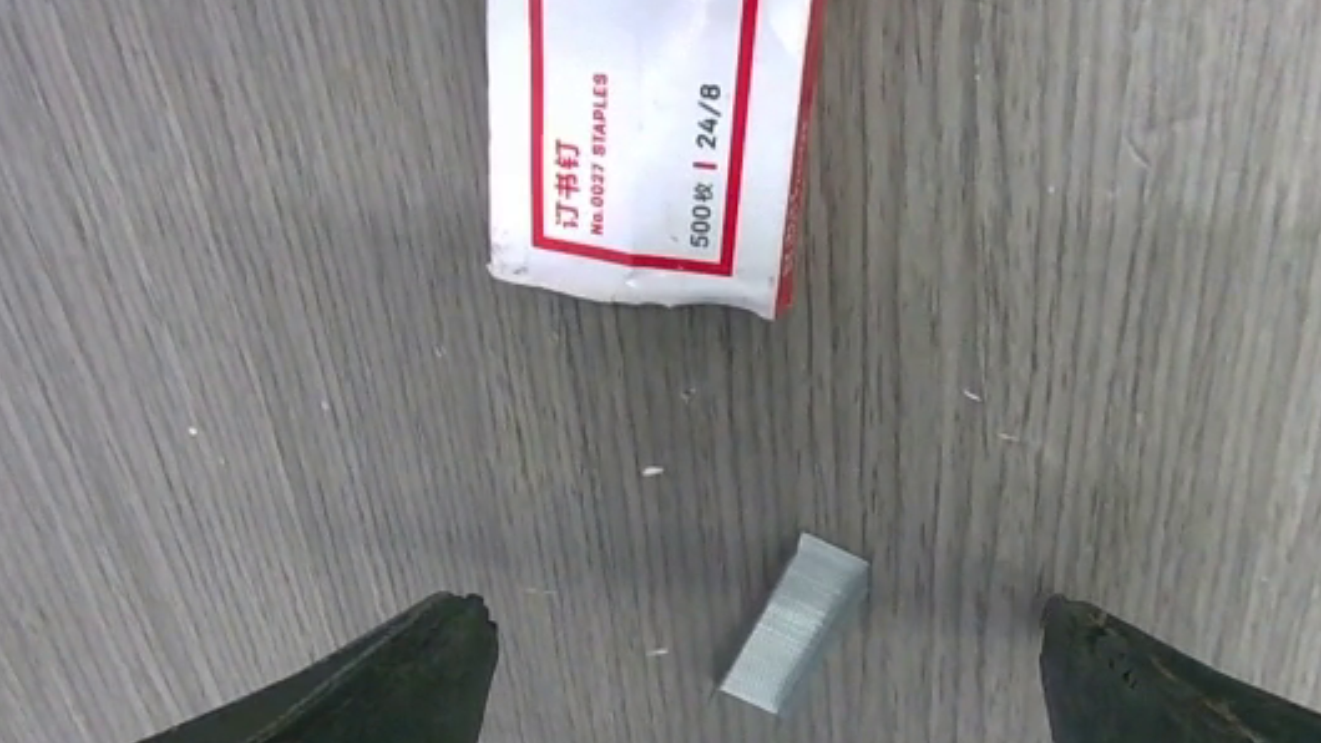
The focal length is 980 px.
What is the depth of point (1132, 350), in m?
0.133
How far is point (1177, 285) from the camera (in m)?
0.128
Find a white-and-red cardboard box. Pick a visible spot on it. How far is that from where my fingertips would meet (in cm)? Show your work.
Where the fingertips would meet: at (762, 619), depth ~ 14.9 cm
White-and-red cardboard box: at (646, 108), depth ~ 11.4 cm
Ahead = object depth - fingertip depth = 11.4 - 14.9 = -3.5 cm
Right of the fingertips ~ -1.3 cm
Down from the fingertips ~ -6.4 cm
Straight-line distance = sqrt(ahead**2 + right**2 + down**2) = sqrt((-3.5)**2 + (-1.3)**2 + (-6.4)**2) = 7.4 cm
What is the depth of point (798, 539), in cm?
15.3
